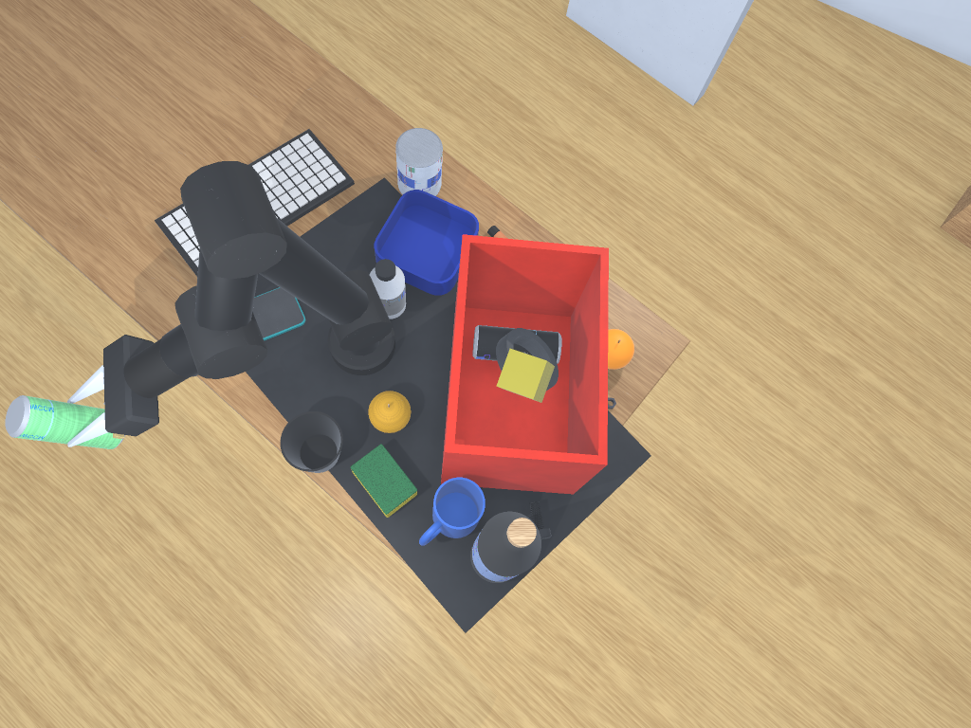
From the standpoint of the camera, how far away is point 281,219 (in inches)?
47.88

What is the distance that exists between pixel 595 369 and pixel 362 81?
1.806 metres

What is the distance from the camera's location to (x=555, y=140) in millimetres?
2408

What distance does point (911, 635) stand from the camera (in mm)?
1976

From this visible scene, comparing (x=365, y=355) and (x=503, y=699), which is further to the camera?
(x=503, y=699)

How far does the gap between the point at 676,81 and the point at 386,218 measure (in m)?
1.614

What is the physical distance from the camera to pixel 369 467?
3.506ft

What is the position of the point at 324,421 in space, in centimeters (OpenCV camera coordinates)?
(-23.1, 8.3, 106.7)

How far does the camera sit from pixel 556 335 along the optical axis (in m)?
1.145

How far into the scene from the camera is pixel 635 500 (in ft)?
6.687

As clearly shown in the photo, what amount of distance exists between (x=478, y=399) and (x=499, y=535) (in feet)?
1.066

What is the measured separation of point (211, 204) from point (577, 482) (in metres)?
0.601

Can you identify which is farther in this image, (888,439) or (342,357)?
(888,439)

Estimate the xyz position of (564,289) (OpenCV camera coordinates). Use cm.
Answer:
(11.9, -11.2, 111.6)

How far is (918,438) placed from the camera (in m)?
2.164

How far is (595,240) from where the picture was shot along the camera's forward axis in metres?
2.298

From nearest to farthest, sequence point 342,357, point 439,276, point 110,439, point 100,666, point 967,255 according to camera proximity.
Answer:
point 110,439 → point 342,357 → point 439,276 → point 100,666 → point 967,255
